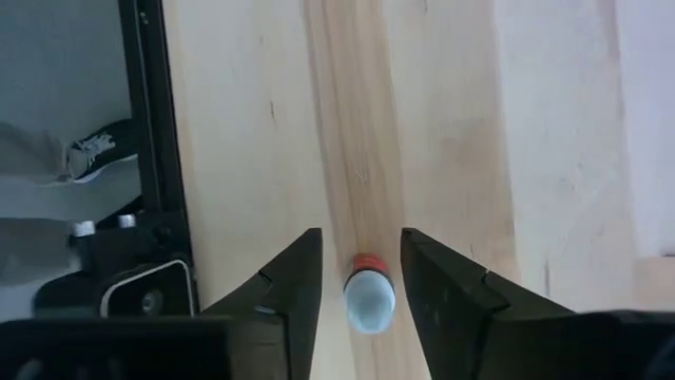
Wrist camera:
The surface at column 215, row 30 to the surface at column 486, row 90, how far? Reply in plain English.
~0.120 m
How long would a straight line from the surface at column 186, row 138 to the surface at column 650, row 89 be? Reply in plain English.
About 0.194 m, straight-line.
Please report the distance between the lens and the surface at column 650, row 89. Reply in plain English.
Its depth is about 0.134 m.
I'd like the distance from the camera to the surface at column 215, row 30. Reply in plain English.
0.152 m.
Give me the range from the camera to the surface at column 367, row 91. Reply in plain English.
The surface at column 367, row 91 sits about 0.146 m away.
